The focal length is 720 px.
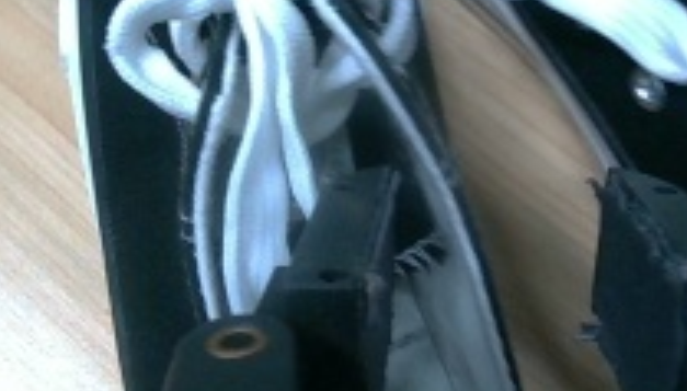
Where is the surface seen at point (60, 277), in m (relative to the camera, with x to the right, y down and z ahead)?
(-0.068, 0.020, 0.182)

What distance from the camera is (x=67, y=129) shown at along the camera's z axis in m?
0.201

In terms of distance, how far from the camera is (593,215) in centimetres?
17.6

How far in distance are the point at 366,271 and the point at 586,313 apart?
0.342 feet

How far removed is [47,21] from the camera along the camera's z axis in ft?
0.715

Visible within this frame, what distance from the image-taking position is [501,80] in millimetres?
195

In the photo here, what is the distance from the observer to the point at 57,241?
0.187 meters

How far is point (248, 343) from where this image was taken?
73mm

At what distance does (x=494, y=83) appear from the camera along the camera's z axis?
19.5 centimetres

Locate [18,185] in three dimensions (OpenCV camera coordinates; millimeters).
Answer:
(-83, -3, 195)

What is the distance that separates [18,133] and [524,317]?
14.2 cm

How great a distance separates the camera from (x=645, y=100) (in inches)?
5.27

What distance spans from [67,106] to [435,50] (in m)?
0.102

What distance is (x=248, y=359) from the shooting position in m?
0.068

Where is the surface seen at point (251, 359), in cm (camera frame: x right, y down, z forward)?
(-0.8, 1.5, 6.8)

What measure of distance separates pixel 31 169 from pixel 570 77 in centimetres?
13.9
